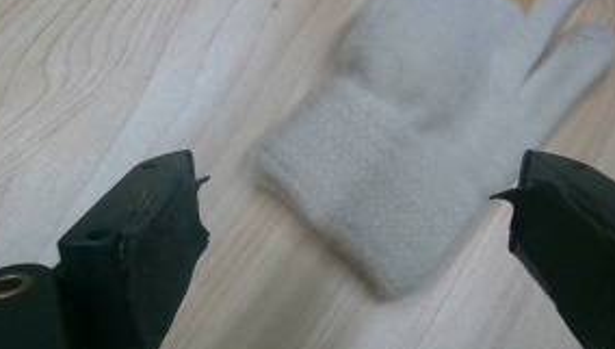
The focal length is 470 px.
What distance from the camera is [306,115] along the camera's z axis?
0.610 ft

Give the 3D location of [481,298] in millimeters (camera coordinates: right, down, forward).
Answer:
(66, 47, 173)

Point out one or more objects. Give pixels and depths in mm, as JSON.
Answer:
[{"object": "glove", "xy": [429, 137], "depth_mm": 190}]

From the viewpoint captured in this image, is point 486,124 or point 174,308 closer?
point 174,308

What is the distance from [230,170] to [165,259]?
0.293 feet

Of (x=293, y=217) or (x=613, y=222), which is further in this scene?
(x=293, y=217)

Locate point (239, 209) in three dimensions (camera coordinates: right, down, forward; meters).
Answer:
(-0.025, 0.013, 0.172)

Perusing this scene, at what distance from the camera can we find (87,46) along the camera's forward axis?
186 millimetres

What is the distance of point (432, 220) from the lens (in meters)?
0.172

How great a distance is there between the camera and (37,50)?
183 mm

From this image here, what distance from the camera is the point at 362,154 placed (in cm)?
18.3

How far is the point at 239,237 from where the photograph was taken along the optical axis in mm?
168

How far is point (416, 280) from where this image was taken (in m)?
0.161

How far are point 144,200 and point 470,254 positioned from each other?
0.133 m

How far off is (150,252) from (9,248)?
0.343ft

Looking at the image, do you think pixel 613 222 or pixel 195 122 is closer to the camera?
pixel 613 222

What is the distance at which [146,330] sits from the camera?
0.259 feet

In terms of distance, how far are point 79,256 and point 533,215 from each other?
8.5 centimetres
